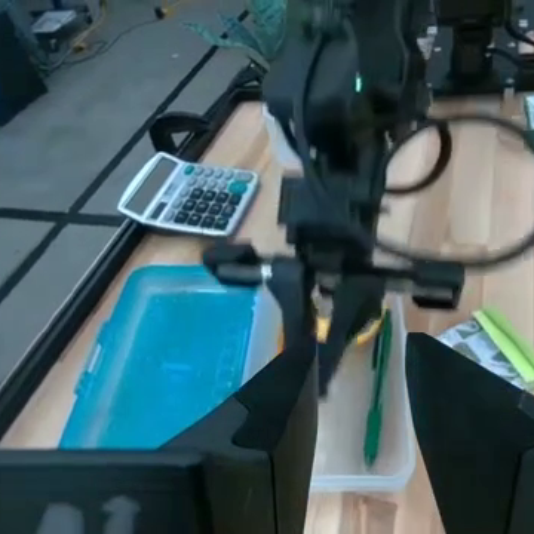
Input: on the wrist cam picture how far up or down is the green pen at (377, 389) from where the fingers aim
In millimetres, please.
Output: down by 165
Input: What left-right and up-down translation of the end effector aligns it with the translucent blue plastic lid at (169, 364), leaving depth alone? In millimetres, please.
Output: left by 150, then down by 184
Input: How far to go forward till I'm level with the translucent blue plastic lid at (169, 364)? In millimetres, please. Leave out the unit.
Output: 304
